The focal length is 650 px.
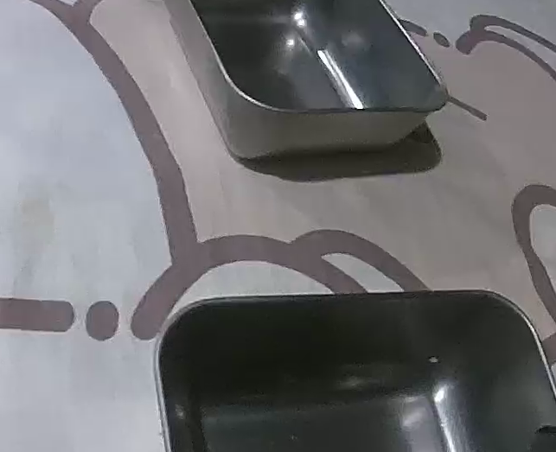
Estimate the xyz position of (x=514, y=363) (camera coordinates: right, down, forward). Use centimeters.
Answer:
(8.6, 4.6, 21.7)

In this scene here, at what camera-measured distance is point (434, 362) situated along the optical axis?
0.236 m

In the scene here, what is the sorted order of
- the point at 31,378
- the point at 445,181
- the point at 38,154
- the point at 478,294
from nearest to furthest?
the point at 31,378
the point at 478,294
the point at 38,154
the point at 445,181

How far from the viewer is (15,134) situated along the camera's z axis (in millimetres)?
256

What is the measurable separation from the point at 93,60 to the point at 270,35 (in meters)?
0.101

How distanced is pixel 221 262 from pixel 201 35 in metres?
0.097

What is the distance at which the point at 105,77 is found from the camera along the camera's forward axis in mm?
291

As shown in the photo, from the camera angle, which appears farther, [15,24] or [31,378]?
[15,24]

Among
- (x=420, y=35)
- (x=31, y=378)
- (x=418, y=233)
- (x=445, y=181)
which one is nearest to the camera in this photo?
(x=31, y=378)

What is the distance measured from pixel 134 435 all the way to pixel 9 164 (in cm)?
12.2

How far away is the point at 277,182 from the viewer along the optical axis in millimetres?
283

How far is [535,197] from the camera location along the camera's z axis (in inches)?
13.44

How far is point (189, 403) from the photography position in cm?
20.4

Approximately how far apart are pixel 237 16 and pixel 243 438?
9.14 inches

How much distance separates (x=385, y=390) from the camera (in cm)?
23.4

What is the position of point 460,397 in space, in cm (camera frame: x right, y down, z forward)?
(7.0, 6.2, 23.3)

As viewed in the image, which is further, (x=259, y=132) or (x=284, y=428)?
(x=259, y=132)

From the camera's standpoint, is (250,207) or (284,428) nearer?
(284,428)

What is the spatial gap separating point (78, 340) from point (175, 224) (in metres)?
0.064

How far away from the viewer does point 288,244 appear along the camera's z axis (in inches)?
10.45

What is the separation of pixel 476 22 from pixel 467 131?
13.7 cm

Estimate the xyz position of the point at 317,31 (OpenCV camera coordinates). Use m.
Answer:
(0.024, -0.111, 0.355)

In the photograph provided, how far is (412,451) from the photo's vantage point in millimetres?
224
